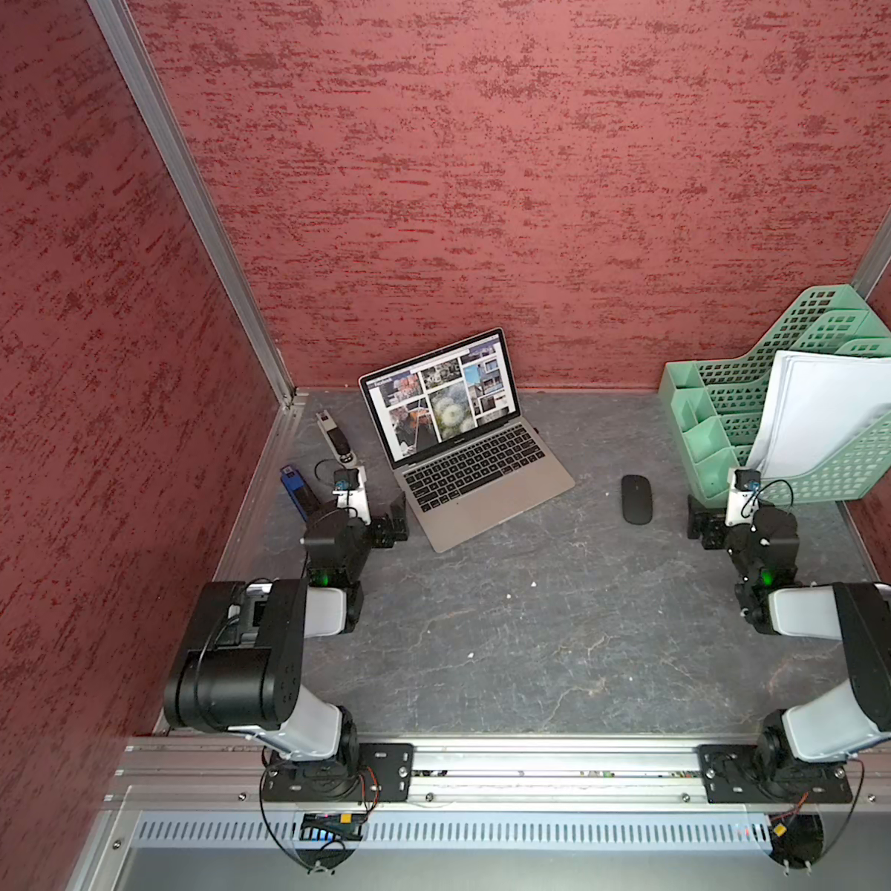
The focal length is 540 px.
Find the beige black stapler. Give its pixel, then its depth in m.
(339, 448), 1.064 m
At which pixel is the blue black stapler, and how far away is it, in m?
(298, 490), 1.016 m
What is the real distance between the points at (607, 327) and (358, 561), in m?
0.685
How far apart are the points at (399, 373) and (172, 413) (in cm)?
37.4
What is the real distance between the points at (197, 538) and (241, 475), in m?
0.184
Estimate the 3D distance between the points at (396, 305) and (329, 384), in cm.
30.4
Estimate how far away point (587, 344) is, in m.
1.169
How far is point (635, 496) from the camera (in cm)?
104.3
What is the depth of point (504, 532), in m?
1.004
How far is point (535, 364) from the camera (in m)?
1.215
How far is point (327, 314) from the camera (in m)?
1.107
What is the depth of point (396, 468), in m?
1.080
